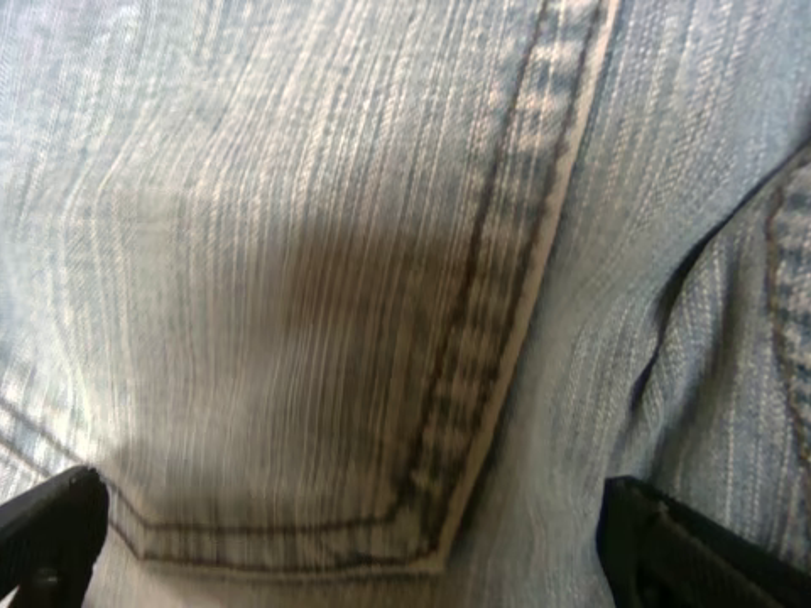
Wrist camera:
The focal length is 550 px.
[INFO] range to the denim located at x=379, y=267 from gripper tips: 4.9 cm
